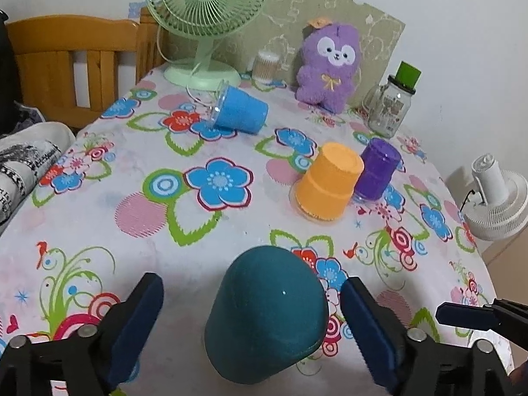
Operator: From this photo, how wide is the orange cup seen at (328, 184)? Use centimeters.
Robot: about 6.0 centimeters
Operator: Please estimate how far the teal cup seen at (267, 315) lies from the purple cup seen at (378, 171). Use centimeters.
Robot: about 29.8 centimeters
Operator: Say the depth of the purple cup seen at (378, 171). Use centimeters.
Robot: about 33.6 centimeters
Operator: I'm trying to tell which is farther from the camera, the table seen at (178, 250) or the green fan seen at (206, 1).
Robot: the green fan
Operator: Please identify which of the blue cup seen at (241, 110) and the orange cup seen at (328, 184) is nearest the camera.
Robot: the orange cup
